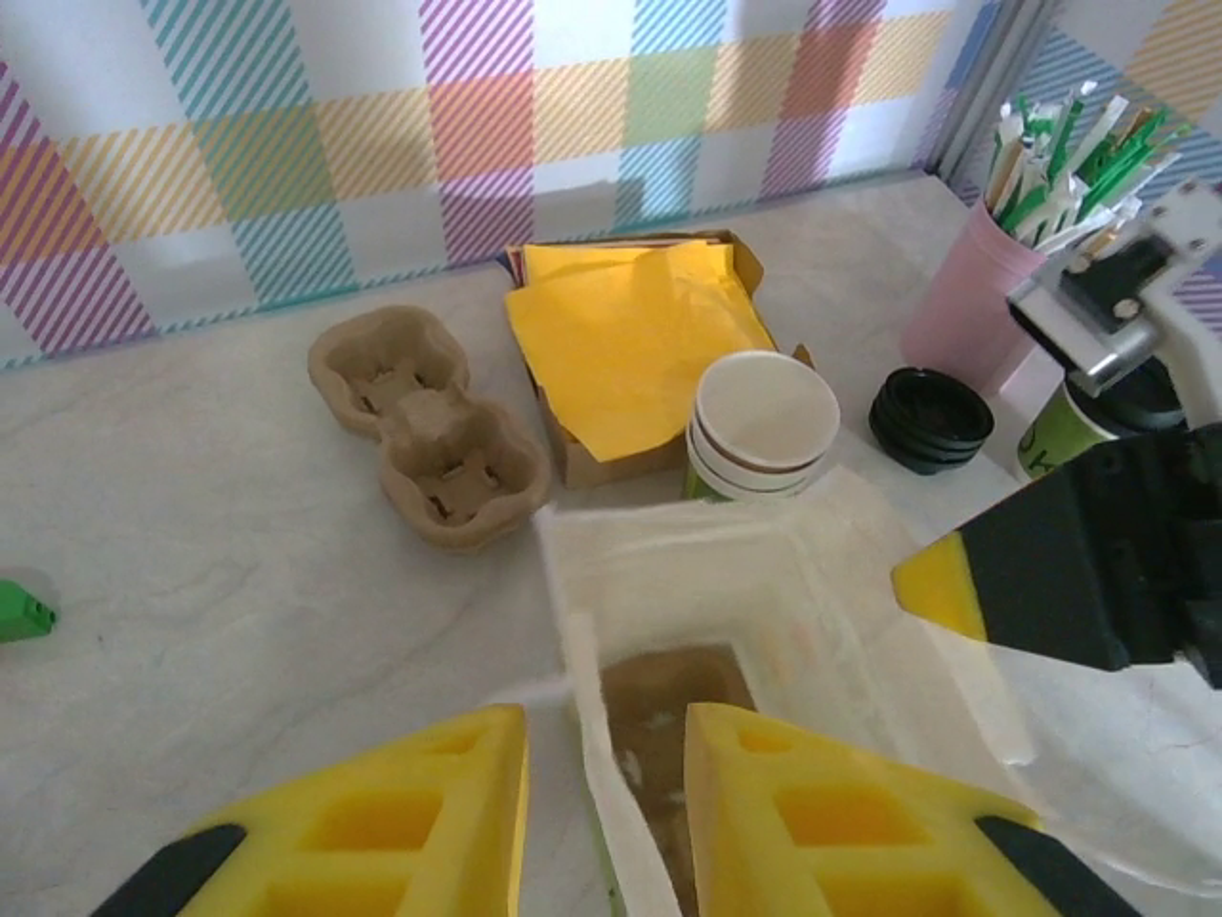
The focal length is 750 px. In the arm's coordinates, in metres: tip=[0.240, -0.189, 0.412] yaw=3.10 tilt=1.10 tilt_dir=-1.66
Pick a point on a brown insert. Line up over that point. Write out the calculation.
Brown insert: at (659, 698)
Spot straight below the gripper: below the image
Error right in the image: about 0.074 m
Error up in the image: about 0.133 m
Image right, in the arm's axes = (cos(yaw), sin(yaw)) = (cos(3.10), sin(3.10)) = (-0.999, 0.042)
Image up, in the arm's axes = (-sin(yaw), cos(yaw)) = (-0.042, -0.999)
Move = error right * image right + error up * image up = 0.074 * (-0.999, 0.042) + 0.133 * (-0.042, -0.999) = (-0.080, -0.130) m
New position = tip + move = (0.240, -0.189) + (-0.080, -0.130) = (0.160, -0.319) m
Distance to move = sqrt((-0.080)^2 + (-0.130)^2) = 0.153 m
Lined up already (within 0.02 m)? 0.153 >= 0.02, so no
